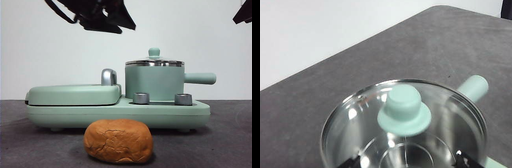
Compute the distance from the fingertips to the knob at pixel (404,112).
around 9.5 cm
